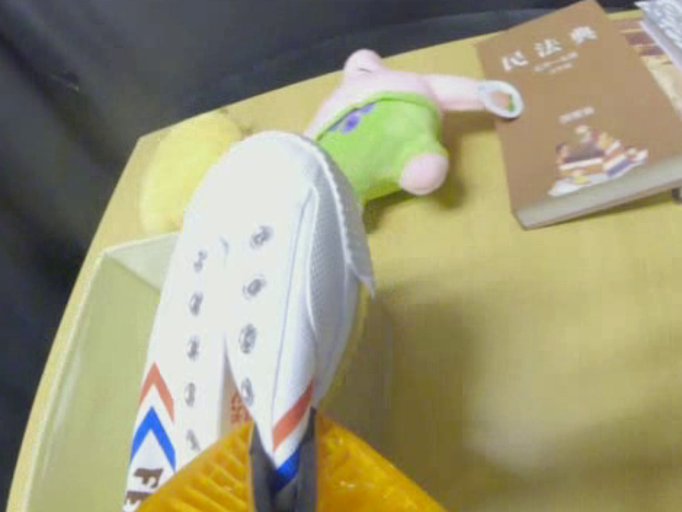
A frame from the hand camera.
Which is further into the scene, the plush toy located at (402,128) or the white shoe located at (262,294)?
The plush toy.
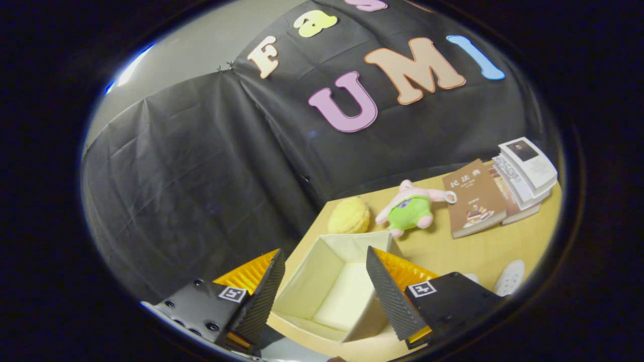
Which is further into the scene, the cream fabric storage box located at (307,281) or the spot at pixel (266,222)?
The spot at pixel (266,222).
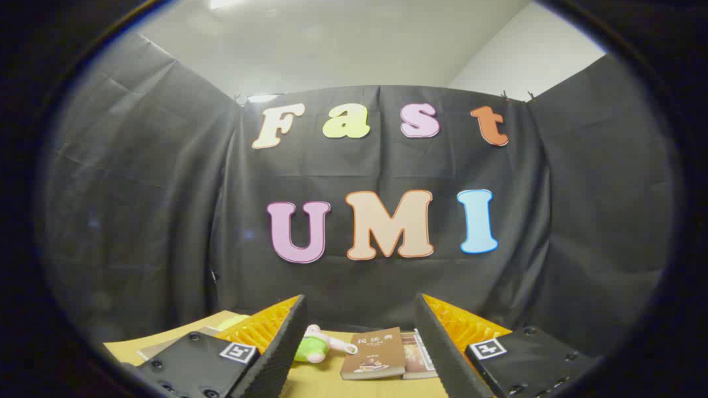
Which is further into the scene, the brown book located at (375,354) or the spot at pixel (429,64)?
The spot at pixel (429,64).
